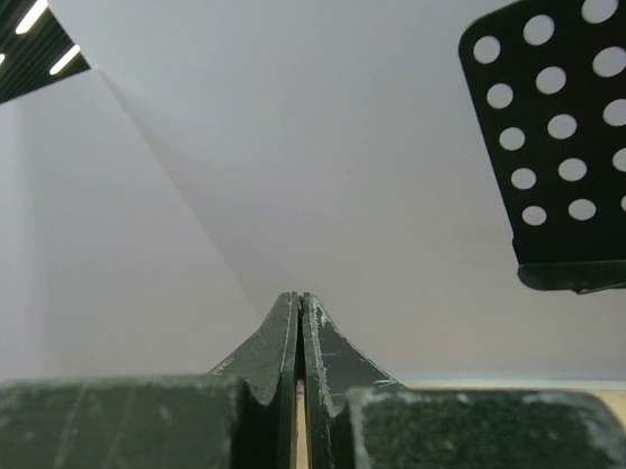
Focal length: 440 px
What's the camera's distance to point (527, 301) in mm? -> 801 millimeters
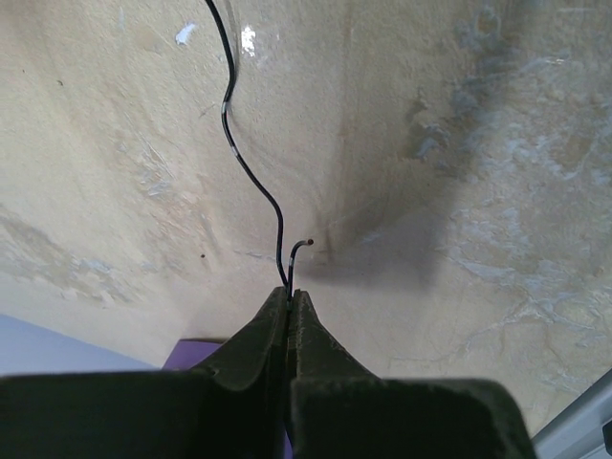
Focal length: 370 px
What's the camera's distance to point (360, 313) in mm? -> 164 millimeters
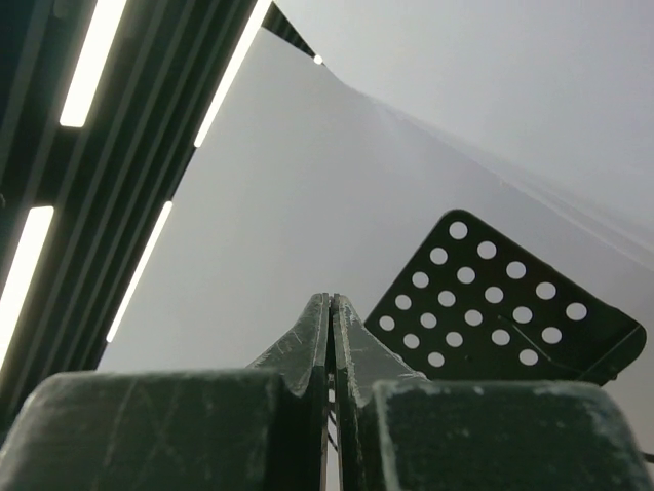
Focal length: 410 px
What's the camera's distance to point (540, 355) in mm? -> 504 millimeters
